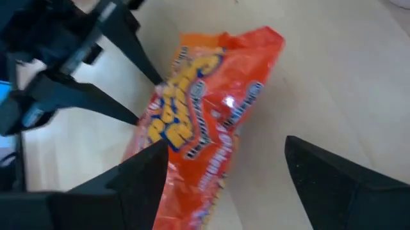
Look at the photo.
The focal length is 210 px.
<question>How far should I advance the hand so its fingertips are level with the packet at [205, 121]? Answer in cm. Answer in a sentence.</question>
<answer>I'd say 2.0 centimeters.</answer>
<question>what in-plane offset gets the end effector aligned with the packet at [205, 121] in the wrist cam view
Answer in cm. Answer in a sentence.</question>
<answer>It needs 1.0 centimeters left and 0.8 centimeters up.</answer>
